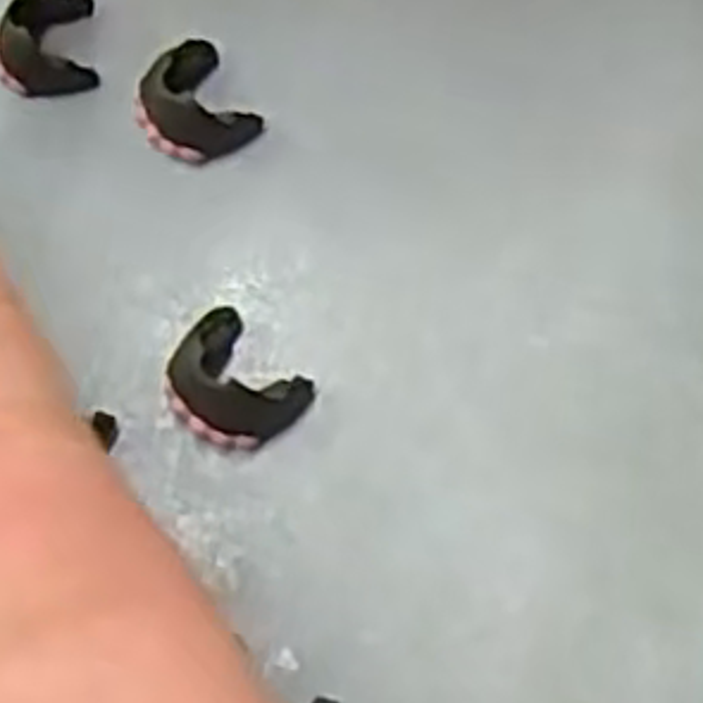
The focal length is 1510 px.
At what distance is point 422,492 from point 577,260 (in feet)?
0.12

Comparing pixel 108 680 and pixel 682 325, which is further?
pixel 682 325

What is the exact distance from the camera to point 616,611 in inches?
6.61

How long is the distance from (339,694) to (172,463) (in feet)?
0.11

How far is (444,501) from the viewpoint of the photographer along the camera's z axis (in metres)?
0.17

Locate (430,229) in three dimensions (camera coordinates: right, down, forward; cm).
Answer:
(1.0, -1.5, 18.7)

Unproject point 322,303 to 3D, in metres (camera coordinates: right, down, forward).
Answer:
(-0.003, -0.006, 0.183)

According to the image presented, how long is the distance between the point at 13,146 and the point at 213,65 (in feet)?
0.09

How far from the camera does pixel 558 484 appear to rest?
0.17 meters

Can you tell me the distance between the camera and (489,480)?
0.17 metres

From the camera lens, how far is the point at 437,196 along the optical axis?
189 mm

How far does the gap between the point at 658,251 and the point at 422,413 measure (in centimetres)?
3.6

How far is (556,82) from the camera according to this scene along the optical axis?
197mm

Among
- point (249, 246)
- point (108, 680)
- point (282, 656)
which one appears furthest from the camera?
point (249, 246)

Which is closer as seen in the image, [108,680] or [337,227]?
[108,680]

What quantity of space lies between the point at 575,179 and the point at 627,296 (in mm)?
17

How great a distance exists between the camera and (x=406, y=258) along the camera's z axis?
0.19 m

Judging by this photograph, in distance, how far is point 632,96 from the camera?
195 millimetres

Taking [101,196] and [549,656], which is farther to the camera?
[101,196]

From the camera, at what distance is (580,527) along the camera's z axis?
0.17 metres

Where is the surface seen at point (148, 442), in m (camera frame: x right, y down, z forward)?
(-0.024, 0.010, 0.176)

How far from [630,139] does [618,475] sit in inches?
1.77

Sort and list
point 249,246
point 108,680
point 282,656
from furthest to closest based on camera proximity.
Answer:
point 249,246 → point 282,656 → point 108,680
